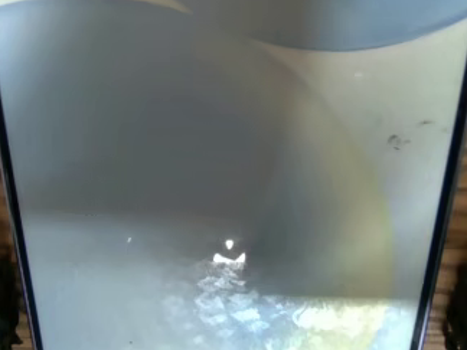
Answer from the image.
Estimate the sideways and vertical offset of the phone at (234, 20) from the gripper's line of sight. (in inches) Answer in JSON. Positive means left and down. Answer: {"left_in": 0.0, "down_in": -2.2}
